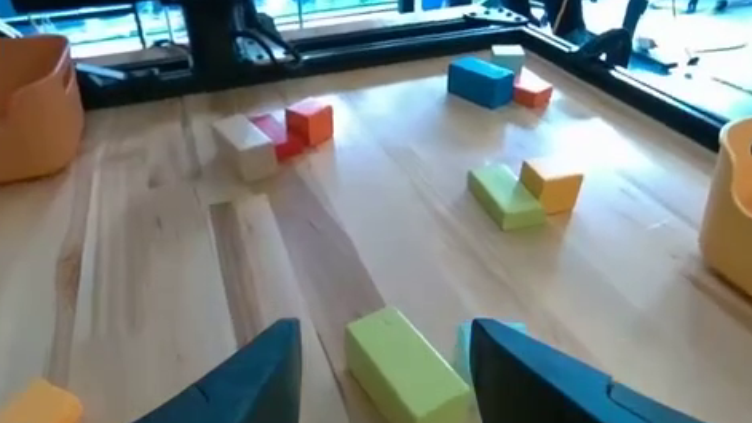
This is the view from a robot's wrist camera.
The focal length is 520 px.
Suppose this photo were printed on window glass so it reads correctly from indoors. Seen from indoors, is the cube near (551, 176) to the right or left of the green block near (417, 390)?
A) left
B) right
B
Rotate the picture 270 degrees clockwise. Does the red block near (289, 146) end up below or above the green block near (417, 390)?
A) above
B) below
B
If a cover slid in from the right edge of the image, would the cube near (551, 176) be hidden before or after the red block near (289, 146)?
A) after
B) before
B
